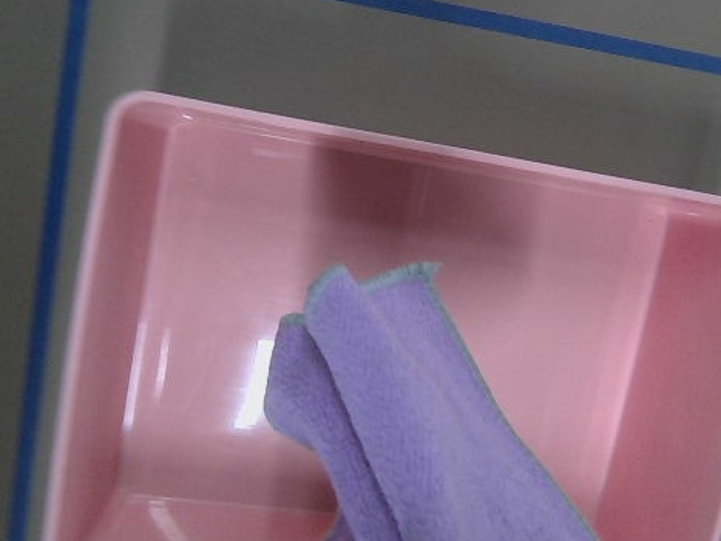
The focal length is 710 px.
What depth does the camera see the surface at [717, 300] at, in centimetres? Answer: 39.0 centimetres.
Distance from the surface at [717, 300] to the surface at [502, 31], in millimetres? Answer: Looks like 194 millimetres.
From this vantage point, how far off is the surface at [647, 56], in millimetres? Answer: It's roughly 415 millimetres from the lens.
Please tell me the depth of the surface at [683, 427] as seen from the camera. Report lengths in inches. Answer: Looks like 15.9 inches.
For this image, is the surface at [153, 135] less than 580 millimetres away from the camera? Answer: yes
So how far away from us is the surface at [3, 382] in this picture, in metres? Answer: The surface at [3, 382] sits about 0.412 metres away.
